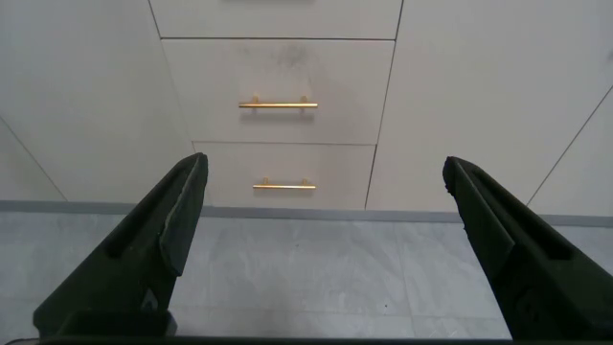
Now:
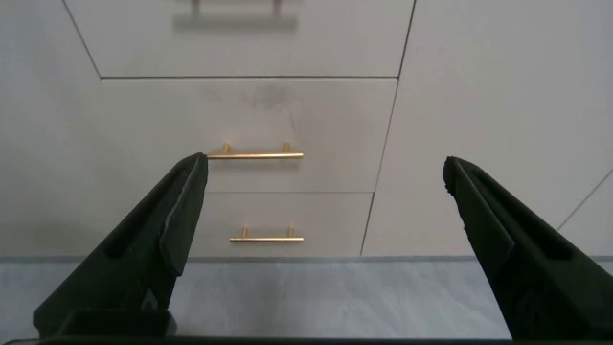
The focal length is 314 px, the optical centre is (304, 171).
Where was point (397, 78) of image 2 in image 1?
[394, 40]
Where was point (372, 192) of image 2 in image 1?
[374, 144]
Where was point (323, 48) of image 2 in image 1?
[335, 14]
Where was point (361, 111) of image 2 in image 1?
[365, 69]
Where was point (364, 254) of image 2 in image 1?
[368, 207]
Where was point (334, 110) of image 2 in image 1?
[343, 68]
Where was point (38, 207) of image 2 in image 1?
[94, 156]
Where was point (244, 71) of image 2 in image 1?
[273, 32]
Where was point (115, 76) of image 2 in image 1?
[173, 35]
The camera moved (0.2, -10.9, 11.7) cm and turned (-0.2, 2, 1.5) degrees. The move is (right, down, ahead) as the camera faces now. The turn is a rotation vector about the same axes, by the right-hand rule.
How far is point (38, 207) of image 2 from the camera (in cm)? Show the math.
Match in image 1: (94, 156)
Lens distortion: small
With the camera's turn undone = (94, 156) rotated by (0.2, -2, -1.5) degrees = (77, 160)
Parallax in y = 160 - 207 = -47 px
Pixels from centre = 160 - 171 = -11 px
Depth = (focal length × move down - pixels from centre × move ahead) / parallax = (314 × (-10.9) - (-11) × 11.7) / (-47) = (-3422.6 - (-128.7)) / (-47) = -3293.9 / (-47) = 70.1 cm
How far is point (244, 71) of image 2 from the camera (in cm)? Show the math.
Match in image 1: (273, 32)
Lens distortion: small
With the camera's turn undone = (273, 32) rotated by (0.2, -2, -1.5) degrees = (258, 31)
Parallax in y = 31 - 71 = -40 px
Pixels from centre = 31 - 171 = -140 px
Depth = (focal length × move down - pixels from centre × move ahead) / parallax = (314 × (-10.9) - (-140) × 11.7) / (-40) = (-3422.6 - (-1638)) / (-40) = -1784.6 / (-40) = 44.6 cm
